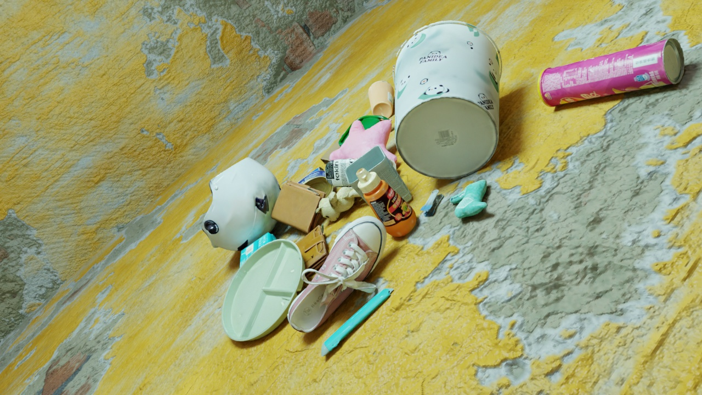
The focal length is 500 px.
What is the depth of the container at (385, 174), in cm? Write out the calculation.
Edge pixels: (371, 148), (409, 201)
Physical size parallel to the image plane ~ 13.3 cm
Size in pixels = sqrt((409 - 371)**2 + (201 - 148)**2) = 65 px
Depth = focal length * physical size / size in pixels = 500 * 13.3 / 65 = 102.3 cm
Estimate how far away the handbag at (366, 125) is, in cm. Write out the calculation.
Edge pixels: (338, 144), (386, 117)
Physical size parallel to the image plane ~ 14.7 cm
Size in pixels = sqrt((386 - 338)**2 + (144 - 117)**2) = 55 px
Depth = focal length * physical size / size in pixels = 500 * 14.7 / 55 = 133.6 cm
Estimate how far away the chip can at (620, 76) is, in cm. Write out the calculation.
Edge pixels: (540, 90), (684, 59)
Physical size parallel to the image plane ~ 24.6 cm
Size in pixels = sqrt((684 - 540)**2 + (90 - 59)**2) = 147 px
Depth = focal length * physical size / size in pixels = 500 * 24.6 / 147 = 83.7 cm
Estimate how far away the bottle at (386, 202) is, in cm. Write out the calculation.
Edge pixels: (363, 168), (408, 233)
Physical size parallel to the image plane ~ 14.5 cm
Size in pixels = sqrt((408 - 363)**2 + (233 - 168)**2) = 79 px
Depth = focal length * physical size / size in pixels = 500 * 14.5 / 79 = 91.8 cm
